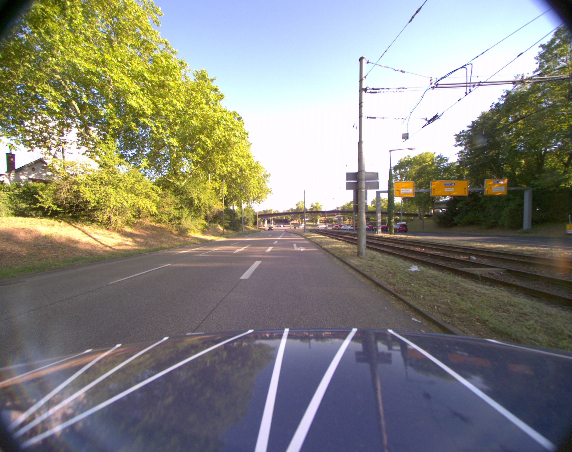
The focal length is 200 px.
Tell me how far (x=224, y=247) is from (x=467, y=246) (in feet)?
54.8

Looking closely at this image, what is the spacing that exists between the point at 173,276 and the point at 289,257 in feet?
17.1

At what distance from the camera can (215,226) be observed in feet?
123

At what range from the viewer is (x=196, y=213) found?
2675 cm

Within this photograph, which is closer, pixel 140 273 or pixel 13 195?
pixel 140 273

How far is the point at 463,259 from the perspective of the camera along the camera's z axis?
360 inches

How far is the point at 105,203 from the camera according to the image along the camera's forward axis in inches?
525

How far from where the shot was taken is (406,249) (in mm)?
12720

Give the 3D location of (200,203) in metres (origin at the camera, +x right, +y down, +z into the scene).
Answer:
(-10.76, -3.10, 25.02)

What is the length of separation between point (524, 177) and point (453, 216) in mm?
11322

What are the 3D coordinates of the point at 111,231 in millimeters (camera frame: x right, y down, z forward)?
(-13818, 238, 15802)

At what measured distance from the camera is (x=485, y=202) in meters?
33.9

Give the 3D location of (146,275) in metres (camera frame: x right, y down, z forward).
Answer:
(-5.17, 1.74, 7.40)

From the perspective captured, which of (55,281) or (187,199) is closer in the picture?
(55,281)

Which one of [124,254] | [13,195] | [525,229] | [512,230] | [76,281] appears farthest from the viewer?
[512,230]

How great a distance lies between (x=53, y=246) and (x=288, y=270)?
1335cm

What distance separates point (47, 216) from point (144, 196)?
8.49 meters

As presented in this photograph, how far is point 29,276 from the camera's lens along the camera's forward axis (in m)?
7.21

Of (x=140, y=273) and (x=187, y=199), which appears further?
(x=187, y=199)

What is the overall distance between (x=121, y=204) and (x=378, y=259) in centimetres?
1681

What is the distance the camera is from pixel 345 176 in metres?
8.29

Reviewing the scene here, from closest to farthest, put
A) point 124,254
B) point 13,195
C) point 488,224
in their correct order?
point 124,254, point 13,195, point 488,224

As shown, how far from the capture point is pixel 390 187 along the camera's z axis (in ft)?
75.5
